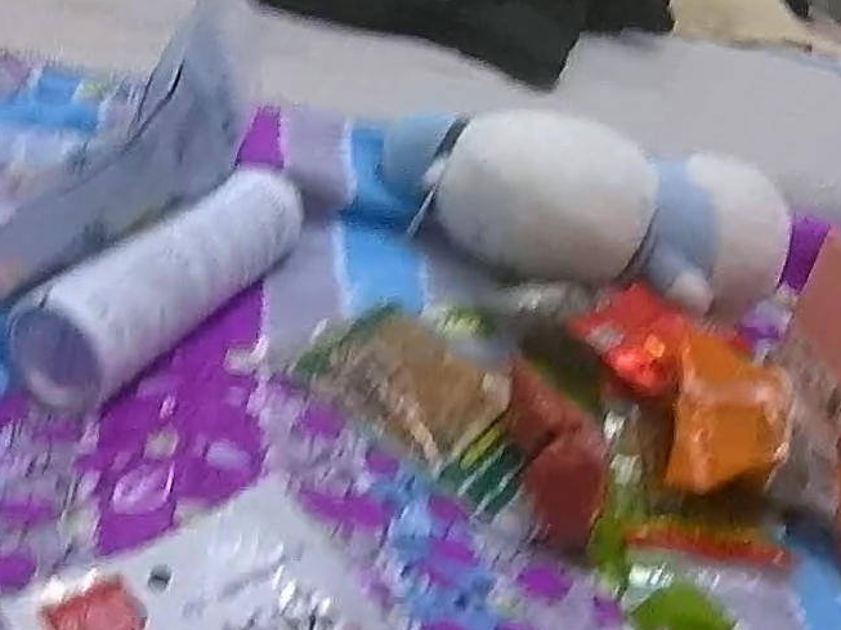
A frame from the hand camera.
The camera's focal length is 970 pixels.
To place the white cylinder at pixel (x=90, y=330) at the plush toy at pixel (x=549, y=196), the robot would have to move it horizontally to the right in the image.
the on-screen vertical direction for getting the white cylinder to the plush toy is up
